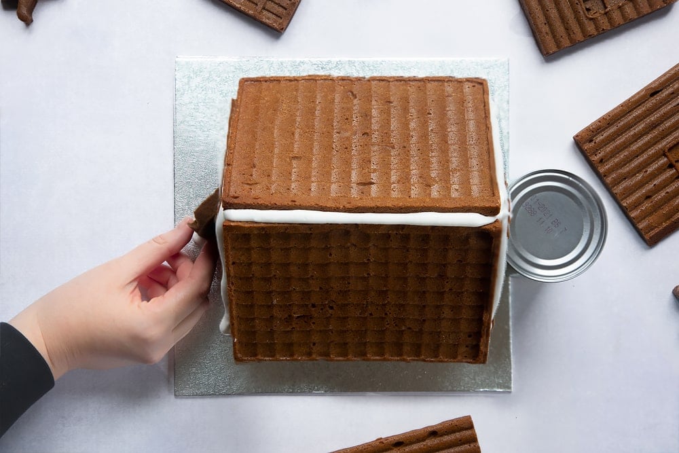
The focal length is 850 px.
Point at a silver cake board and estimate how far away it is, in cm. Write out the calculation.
Location: (204, 176)
Edge pixels: (244, 60), (364, 391)
Apparent size = √((364 − 244)² + (391 − 60)²) = 352 px
Real size ≈ 26.2 cm
Depth = focal length × real size ÷ apparent size = 850 × 26.2 ÷ 352 = 63.3 cm
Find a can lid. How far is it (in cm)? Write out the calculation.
Location: (555, 225)
Edge pixels: (553, 281), (556, 170)
Apparent size = √((556 − 553)² + (281 − 170)²) = 111 px
Real size ≈ 7.5 cm
Depth = focal length × real size ÷ apparent size = 850 × 7.5 ÷ 111 = 57.4 cm
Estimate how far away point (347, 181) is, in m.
0.527
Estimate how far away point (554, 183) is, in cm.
58.1
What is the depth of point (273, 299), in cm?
55.2
